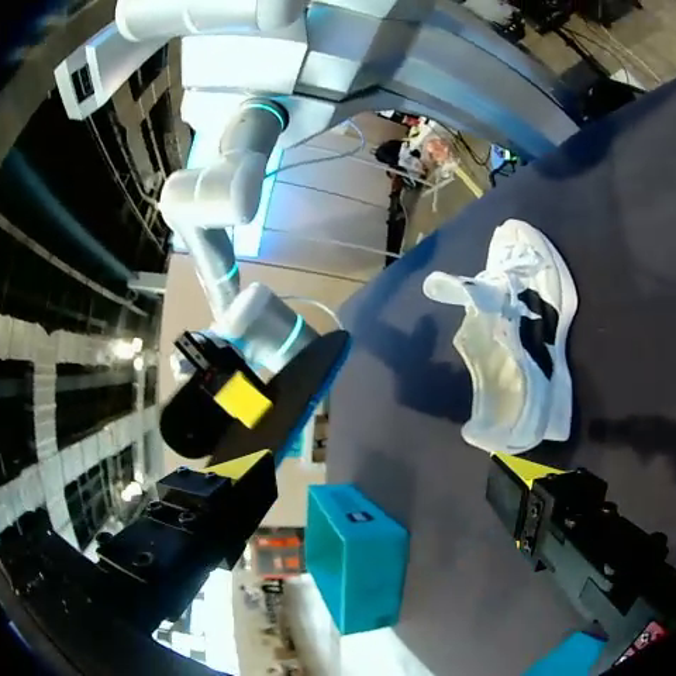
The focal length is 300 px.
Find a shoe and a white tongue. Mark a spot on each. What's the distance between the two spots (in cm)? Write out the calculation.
Shoe: at (520, 303), depth ≈ 28.7 cm
White tongue: at (442, 292), depth ≈ 29.5 cm
Offset in the image plane ≈ 8.4 cm
Depth offset = 29.5 − 28.7 = 0.8 cm
Distance = √(offset in the image plane² + depth offset²) = √(8.4² + 0.8²) = 8.4 cm
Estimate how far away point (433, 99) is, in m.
0.501
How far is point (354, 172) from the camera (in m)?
2.469
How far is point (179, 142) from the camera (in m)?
3.811
